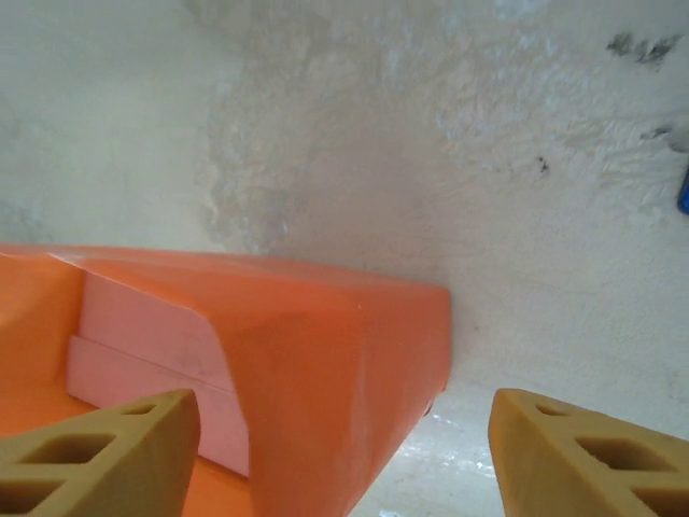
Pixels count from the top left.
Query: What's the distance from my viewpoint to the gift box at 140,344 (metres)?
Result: Around 0.184m.
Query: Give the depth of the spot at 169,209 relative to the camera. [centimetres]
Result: Around 37.8cm.
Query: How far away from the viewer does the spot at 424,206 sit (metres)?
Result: Around 0.279m.
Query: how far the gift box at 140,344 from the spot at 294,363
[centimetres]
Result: Around 11.4cm.
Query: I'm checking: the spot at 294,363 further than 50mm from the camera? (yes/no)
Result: Yes.
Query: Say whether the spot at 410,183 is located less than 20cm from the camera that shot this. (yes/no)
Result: No.
